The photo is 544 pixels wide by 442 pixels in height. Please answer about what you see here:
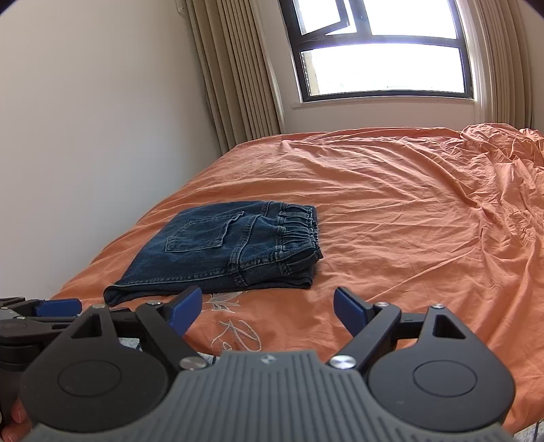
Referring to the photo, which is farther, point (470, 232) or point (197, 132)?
point (197, 132)

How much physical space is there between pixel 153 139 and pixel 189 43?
34.84 inches

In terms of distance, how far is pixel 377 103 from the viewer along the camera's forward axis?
1525mm

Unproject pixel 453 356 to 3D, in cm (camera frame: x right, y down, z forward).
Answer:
(5.1, 3.5, 5.0)

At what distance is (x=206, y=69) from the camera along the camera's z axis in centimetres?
155.1

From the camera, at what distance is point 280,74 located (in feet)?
5.324

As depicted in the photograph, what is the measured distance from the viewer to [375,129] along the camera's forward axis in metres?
1.011

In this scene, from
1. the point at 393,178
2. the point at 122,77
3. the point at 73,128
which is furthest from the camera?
the point at 122,77

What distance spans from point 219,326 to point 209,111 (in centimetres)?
183.2

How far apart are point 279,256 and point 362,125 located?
163.4 cm

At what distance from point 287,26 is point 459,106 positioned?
1423mm

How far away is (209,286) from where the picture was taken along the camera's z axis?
338 mm

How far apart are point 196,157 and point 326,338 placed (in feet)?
5.277

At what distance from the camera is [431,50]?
1.281 m

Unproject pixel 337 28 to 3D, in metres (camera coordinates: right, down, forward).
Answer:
(0.418, -1.259, 1.177)

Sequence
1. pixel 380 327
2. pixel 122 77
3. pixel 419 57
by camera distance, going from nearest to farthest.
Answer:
pixel 380 327 < pixel 122 77 < pixel 419 57

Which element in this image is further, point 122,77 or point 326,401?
point 122,77

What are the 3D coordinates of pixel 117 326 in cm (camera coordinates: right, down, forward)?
(-5.8, 3.7, 7.8)

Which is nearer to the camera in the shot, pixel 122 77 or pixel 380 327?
pixel 380 327

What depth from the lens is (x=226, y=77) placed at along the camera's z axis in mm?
1564

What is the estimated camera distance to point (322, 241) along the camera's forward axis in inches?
16.49

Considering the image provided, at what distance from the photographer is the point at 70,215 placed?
2.598 feet

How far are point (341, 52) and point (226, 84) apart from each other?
915 mm
